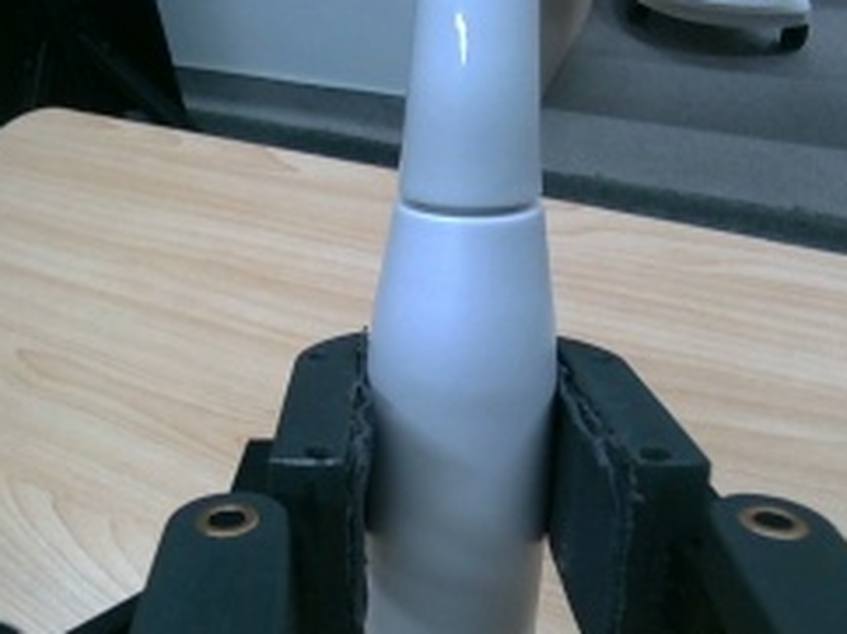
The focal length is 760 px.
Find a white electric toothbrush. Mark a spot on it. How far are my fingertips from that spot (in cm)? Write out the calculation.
Where the fingertips would meet: pixel (447, 394), depth ~ 11.2 cm
White electric toothbrush: pixel (463, 362), depth ~ 8.4 cm
Forward = object depth - fingertip depth = 8.4 - 11.2 = -2.8 cm
Right of the fingertips ~ 0.0 cm
Down from the fingertips ~ -0.5 cm
Distance = sqrt(forward**2 + right**2 + down**2) = sqrt((-2.8)**2 + 0.0**2 + (-0.5)**2) = 2.8 cm
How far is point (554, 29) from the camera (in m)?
1.463
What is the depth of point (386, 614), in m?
0.096
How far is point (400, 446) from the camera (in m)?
0.089
